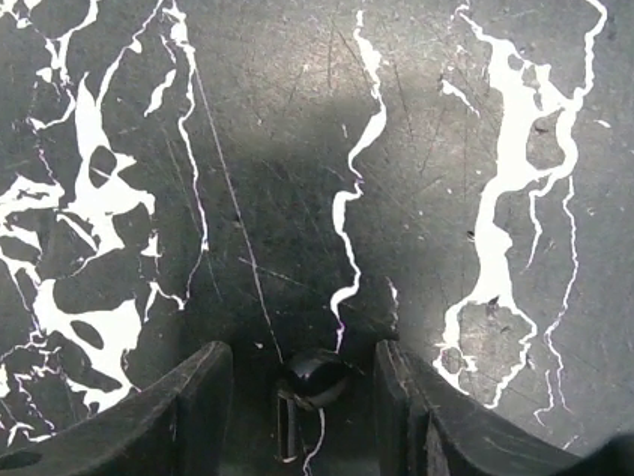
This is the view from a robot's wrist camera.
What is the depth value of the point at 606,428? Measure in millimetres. Approximately 153 mm.
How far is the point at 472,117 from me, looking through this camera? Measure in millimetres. Approximately 141 mm.
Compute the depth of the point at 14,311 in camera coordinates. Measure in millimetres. Approximately 151 mm.
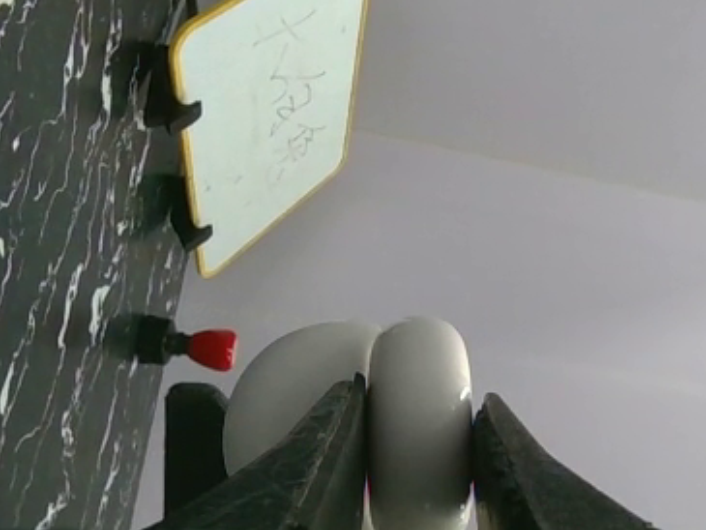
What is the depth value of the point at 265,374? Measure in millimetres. Approximately 159 mm.
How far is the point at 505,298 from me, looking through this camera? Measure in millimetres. Approximately 837 mm.
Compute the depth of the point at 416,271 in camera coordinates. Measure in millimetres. Approximately 844 mm.
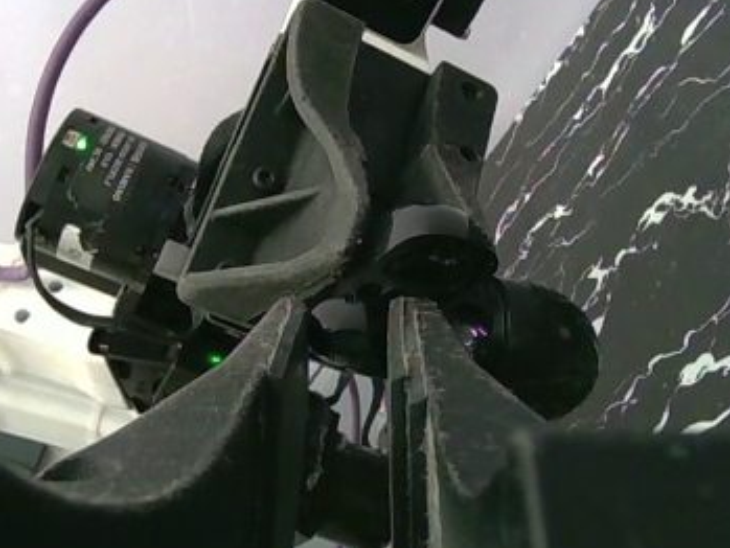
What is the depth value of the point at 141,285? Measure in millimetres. Approximately 325 mm.
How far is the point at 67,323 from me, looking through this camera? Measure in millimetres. Approximately 378 mm.
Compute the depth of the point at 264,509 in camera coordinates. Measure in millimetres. Approximately 78 mm.
